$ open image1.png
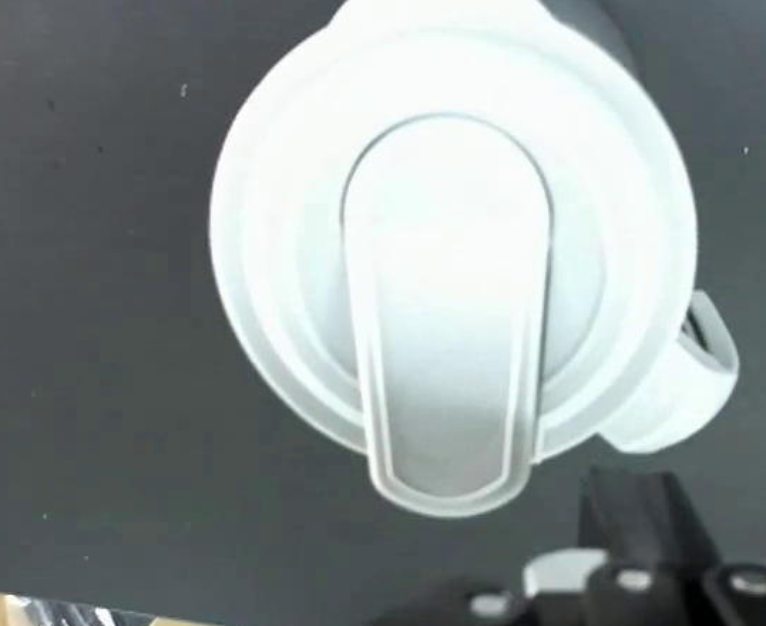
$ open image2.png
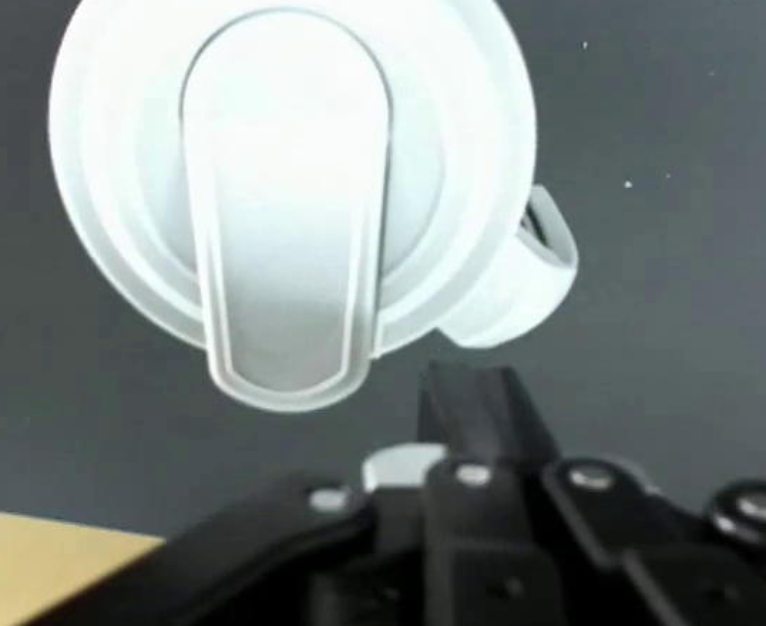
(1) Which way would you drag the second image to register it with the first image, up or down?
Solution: down
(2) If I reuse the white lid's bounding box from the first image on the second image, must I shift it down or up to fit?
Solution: up
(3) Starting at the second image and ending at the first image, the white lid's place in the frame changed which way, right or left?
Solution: right
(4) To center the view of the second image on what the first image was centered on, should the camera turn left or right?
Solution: left
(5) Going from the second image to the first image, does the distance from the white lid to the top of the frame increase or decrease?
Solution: increase
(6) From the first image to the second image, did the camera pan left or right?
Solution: right
